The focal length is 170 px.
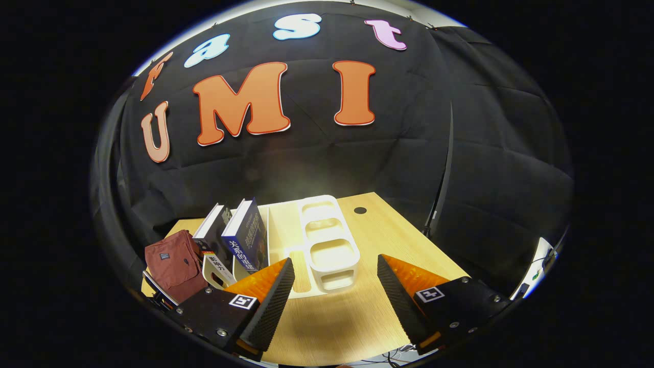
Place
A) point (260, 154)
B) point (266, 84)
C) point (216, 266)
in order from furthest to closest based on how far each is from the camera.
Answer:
point (260, 154)
point (266, 84)
point (216, 266)

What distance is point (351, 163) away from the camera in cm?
67.7

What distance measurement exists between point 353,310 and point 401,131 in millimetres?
765

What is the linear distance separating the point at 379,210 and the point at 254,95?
705mm

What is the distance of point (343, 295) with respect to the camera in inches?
13.12

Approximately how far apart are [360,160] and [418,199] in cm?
51.0

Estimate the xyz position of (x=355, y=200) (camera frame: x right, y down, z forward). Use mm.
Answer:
(132, 64, 773)

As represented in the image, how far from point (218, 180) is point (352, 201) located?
60.6cm

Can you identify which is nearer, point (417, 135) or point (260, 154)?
point (260, 154)

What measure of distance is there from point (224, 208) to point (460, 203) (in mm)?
1054

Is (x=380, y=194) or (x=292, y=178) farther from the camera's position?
(x=380, y=194)

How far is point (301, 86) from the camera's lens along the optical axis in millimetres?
453

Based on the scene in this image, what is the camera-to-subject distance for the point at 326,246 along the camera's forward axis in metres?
0.339

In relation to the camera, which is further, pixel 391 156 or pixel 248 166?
pixel 391 156

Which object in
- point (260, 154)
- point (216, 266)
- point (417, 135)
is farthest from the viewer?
point (417, 135)

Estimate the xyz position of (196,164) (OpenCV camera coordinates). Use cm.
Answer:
(-52.7, -10.9, 50.2)

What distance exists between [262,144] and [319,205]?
32.4 centimetres

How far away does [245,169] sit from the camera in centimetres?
57.6

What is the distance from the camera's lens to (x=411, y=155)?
719 millimetres

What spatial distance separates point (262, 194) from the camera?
0.657m

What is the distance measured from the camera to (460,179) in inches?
26.32

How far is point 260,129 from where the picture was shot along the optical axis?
19.55 inches

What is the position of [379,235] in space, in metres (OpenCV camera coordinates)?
(0.184, 0.190, 0.543)
